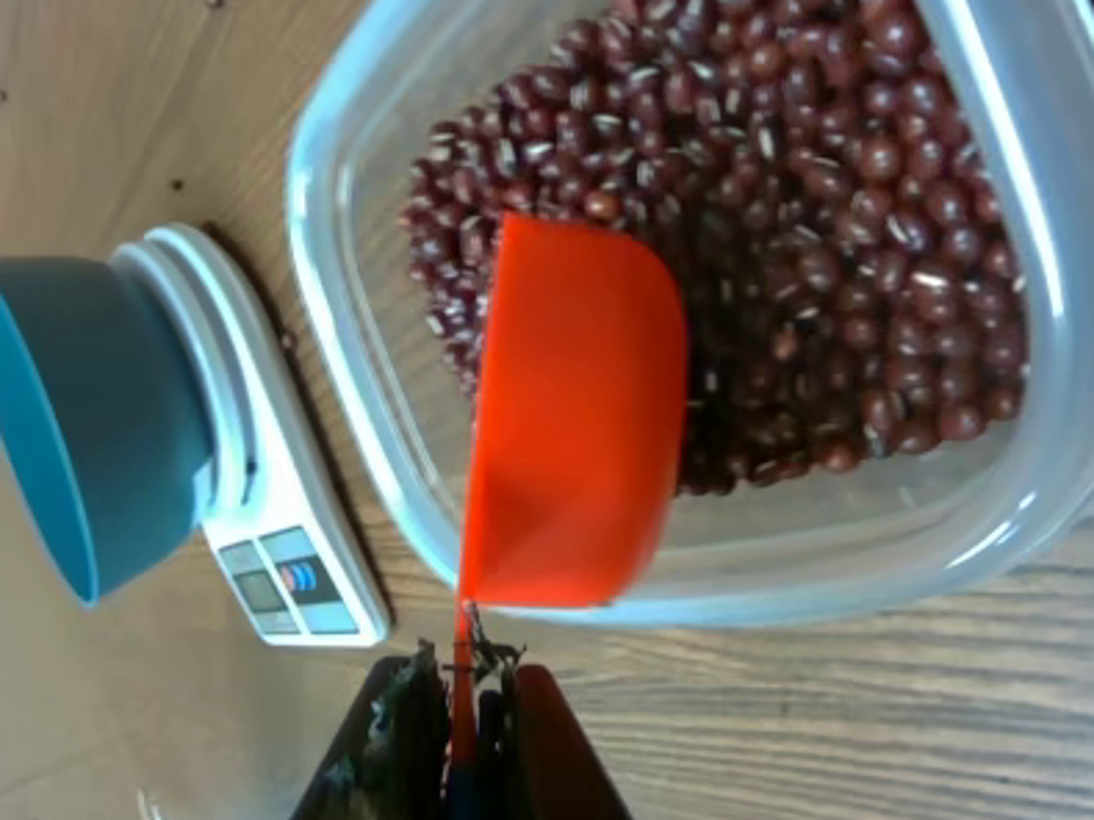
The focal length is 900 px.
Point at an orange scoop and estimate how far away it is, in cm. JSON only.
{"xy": [605, 469], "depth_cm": 12.5}
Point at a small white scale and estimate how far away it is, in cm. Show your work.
Location: (272, 524)
Edge pixels: (154, 230), (323, 643)
Apparent span = √((323 − 154)² + (643 − 230)²) = 446 px
True span ≈ 21.3 cm
Distance = focal length × true span ÷ apparent span = 900 × 21.3 ÷ 446 = 43.0 cm
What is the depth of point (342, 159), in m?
0.19
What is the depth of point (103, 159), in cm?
53.8
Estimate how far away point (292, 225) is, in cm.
20.1
